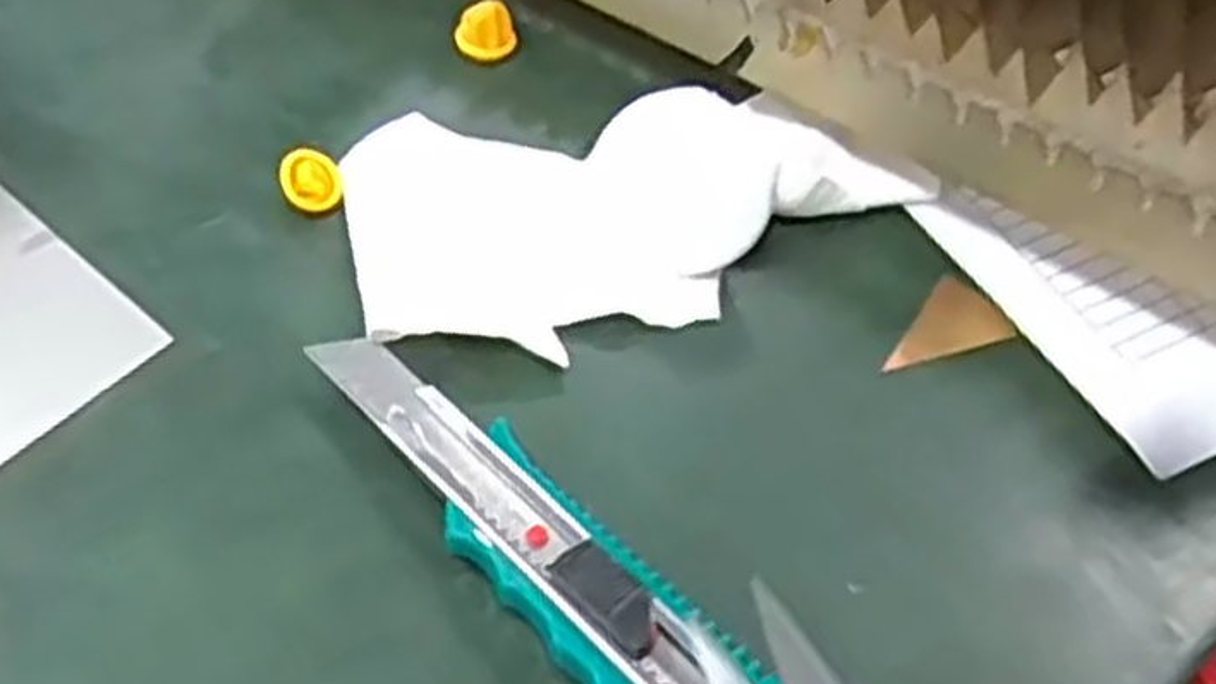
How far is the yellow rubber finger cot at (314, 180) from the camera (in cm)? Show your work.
Opposite edges: (310, 147), (310, 215)
Actual size ≈ 2.1 cm
Size in the image = 215 − 147 = 68 px
Focal length ≈ 1330 px
Distance from the camera = focal length × actual size / size in the image = 1330 × 2.1 / 68 = 41.1 cm
